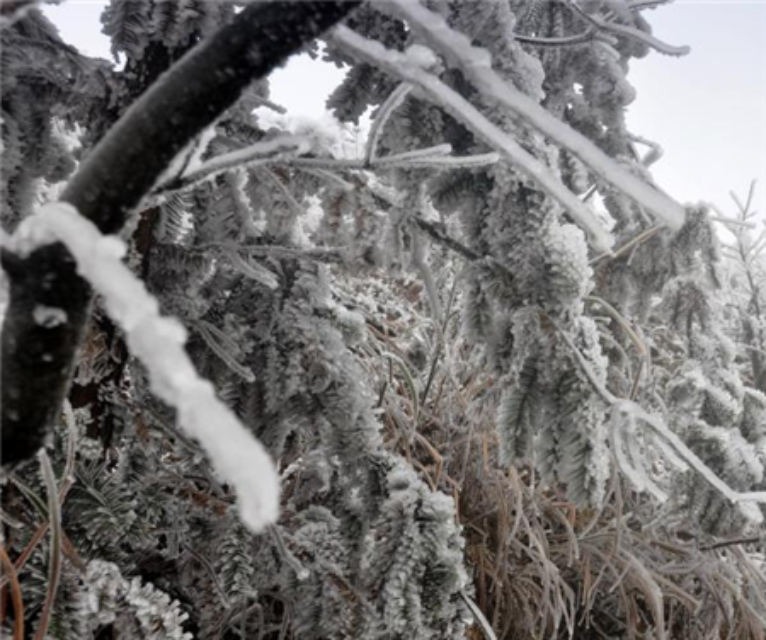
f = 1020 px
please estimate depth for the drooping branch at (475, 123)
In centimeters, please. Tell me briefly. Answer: Estimated at 57.6 cm.
